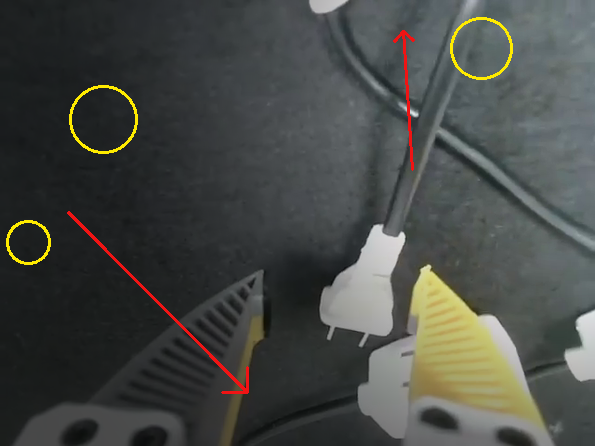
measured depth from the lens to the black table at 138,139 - 0.12 meters
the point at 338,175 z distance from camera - 0.12 meters
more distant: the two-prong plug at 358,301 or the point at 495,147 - The two-prong plug at 358,301
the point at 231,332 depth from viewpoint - 0.10 meters
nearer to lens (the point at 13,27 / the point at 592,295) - The point at 13,27
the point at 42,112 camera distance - 0.12 meters
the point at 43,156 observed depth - 0.12 meters
